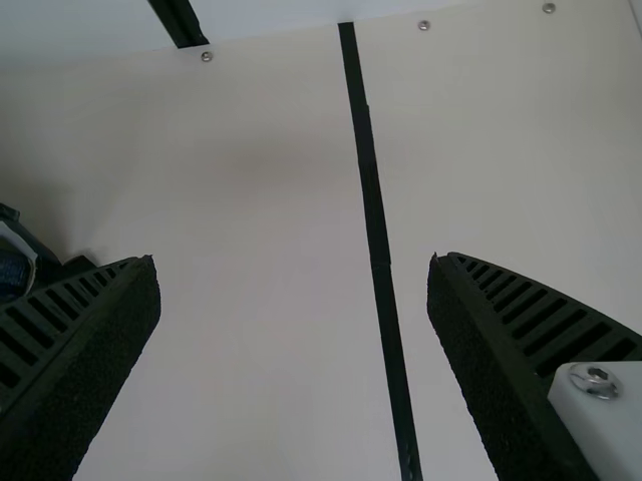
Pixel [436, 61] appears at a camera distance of 44 cm.
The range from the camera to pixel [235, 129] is 44 cm.
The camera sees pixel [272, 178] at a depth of 42 cm.
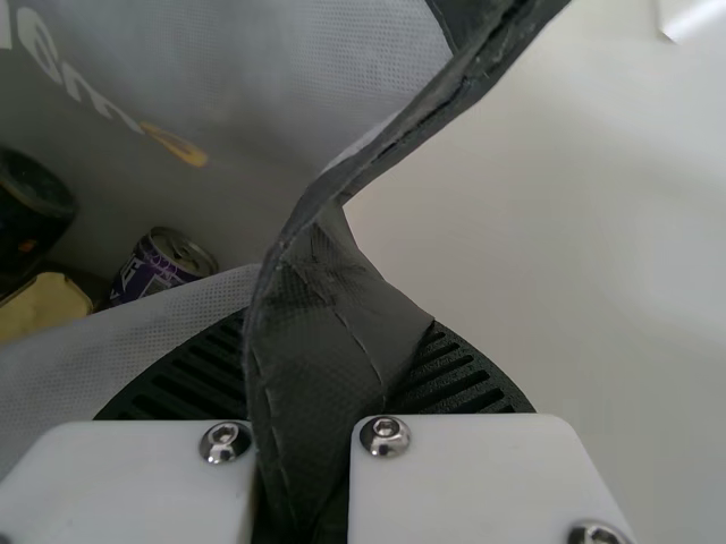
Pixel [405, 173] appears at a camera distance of 36 cm.
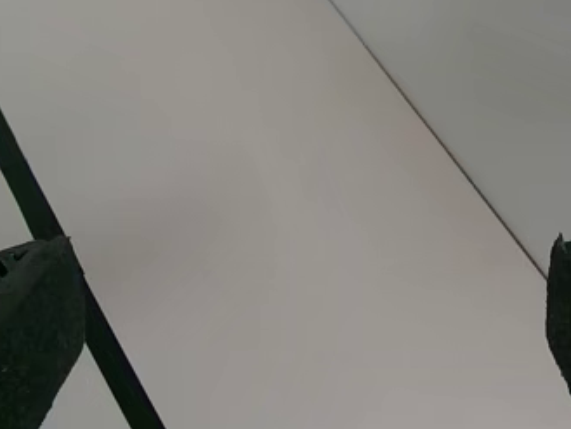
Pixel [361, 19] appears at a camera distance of 62 cm.
